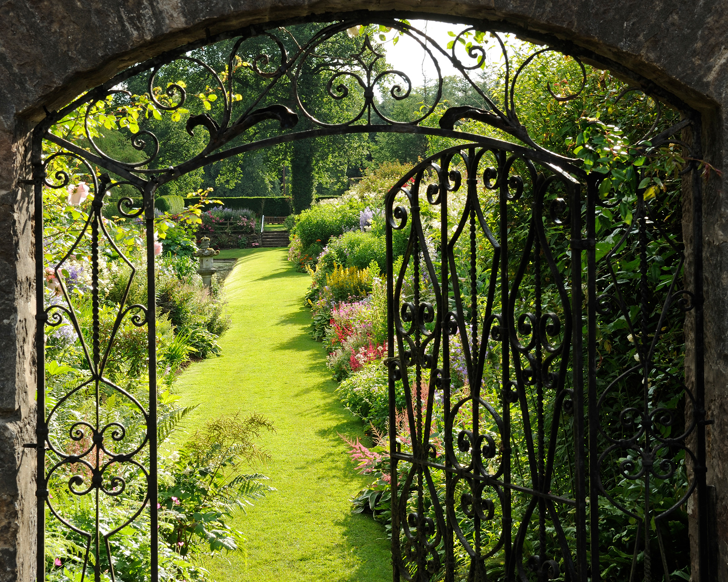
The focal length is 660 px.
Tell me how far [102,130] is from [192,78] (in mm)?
11645

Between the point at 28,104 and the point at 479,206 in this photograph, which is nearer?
the point at 28,104

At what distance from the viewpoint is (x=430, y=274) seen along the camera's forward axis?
2.84 metres

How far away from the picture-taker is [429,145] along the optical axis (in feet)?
83.4

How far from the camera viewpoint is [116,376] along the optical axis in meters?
6.09

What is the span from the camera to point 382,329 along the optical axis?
840 centimetres

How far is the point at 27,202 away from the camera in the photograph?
2248 mm

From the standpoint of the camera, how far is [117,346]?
706cm

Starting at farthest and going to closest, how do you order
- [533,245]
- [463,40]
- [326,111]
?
[326,111] → [533,245] → [463,40]

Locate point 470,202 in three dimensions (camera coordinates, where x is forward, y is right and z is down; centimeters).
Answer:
(278, 45, -38)

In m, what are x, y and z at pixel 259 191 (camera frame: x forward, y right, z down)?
(48.33, -7.69, -7.37)

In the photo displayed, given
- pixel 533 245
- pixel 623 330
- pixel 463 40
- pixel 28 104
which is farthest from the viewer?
pixel 533 245

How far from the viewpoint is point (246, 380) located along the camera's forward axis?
890 cm

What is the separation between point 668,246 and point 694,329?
78 cm

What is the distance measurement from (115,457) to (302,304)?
1197 cm

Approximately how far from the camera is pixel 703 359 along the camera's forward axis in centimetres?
234

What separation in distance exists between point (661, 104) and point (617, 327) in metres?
1.00

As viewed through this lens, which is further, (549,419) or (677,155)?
(549,419)

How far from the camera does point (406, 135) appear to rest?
4042 cm

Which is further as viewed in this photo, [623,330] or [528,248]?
[623,330]

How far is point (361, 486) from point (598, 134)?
4.11 metres

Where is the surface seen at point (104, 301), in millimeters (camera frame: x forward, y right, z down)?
(8296, -3283, 134)

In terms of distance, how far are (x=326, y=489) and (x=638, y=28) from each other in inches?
176
